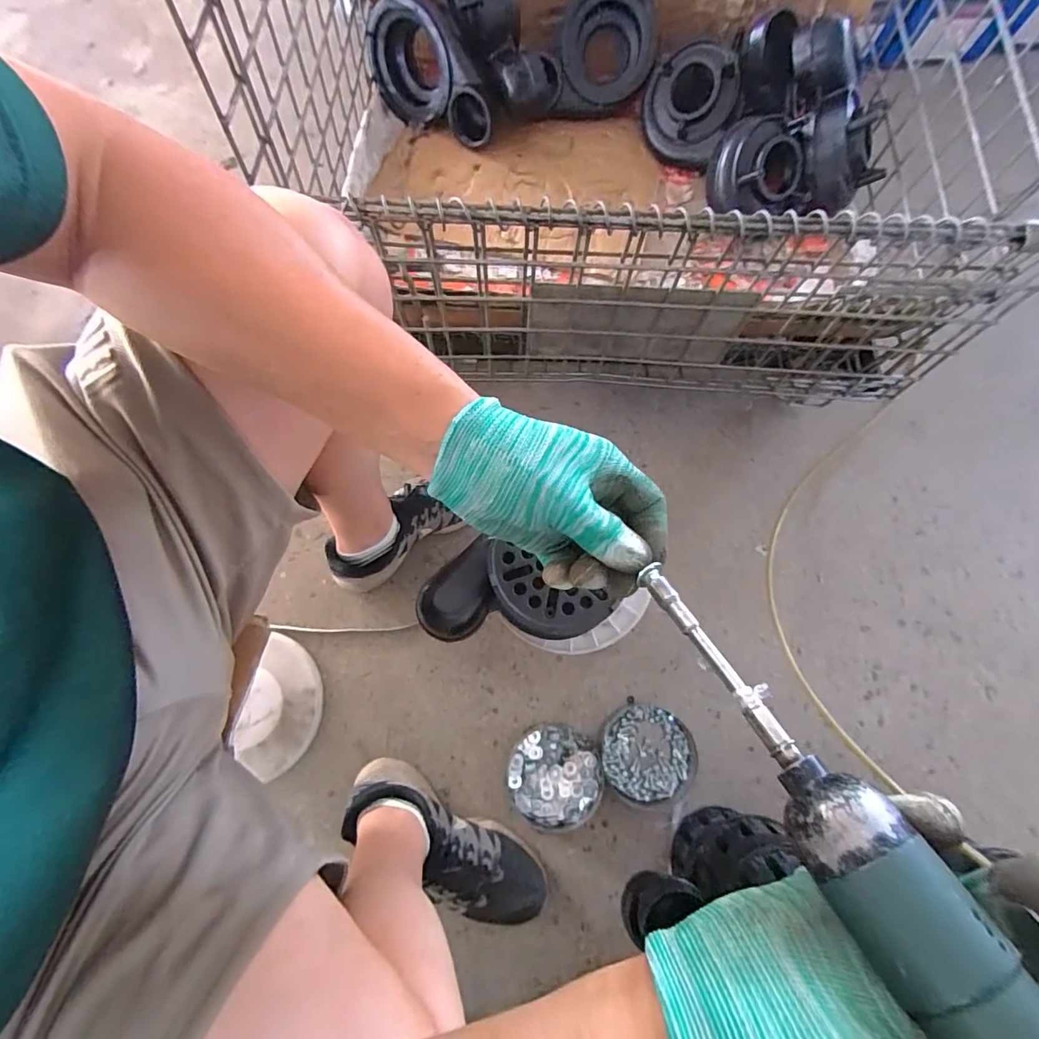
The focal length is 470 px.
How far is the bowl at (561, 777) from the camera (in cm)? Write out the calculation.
Opposite edges: (555, 723), (555, 831)
Actual span ≈ 15.3 cm
Span in the image = 831 - 723 = 108 px
Distance = focal length × actual span / span in the image = 470 × 15.3 / 108 = 66.6 cm
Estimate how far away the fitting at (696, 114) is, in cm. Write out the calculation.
Opposite edges: (698, 41), (698, 170)
Actual span ≈ 19.4 cm
Span in the image = 170 - 41 = 129 px
Distance = focal length × actual span / span in the image = 470 × 19.4 / 129 = 70.7 cm
